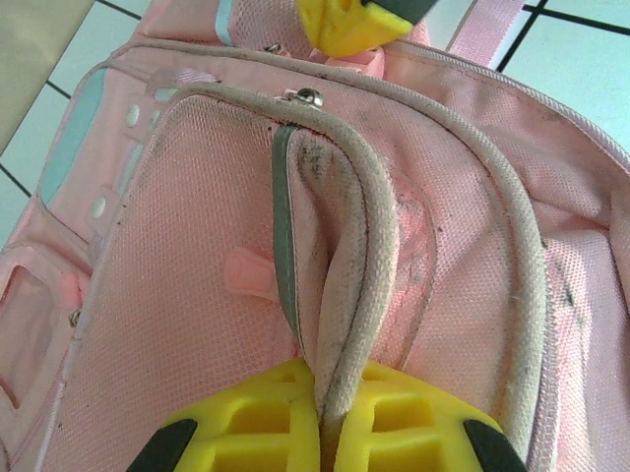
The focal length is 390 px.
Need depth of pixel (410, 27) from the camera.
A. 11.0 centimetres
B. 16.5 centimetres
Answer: B
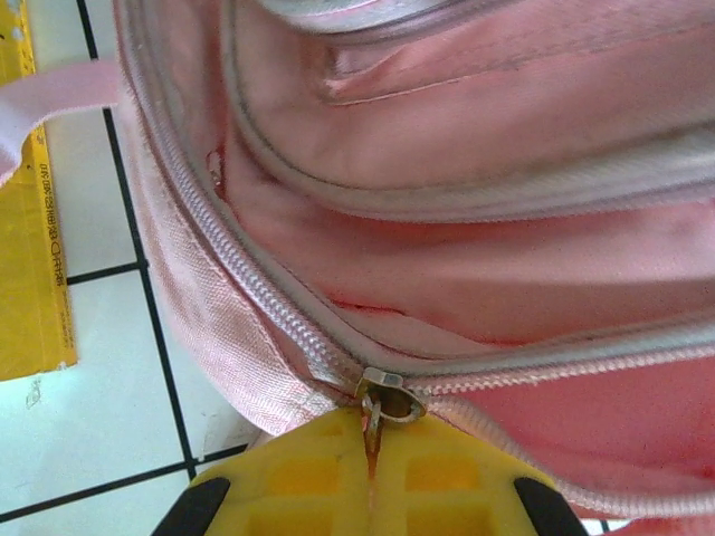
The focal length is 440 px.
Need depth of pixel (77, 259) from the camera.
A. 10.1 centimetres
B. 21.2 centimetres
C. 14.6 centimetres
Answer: B
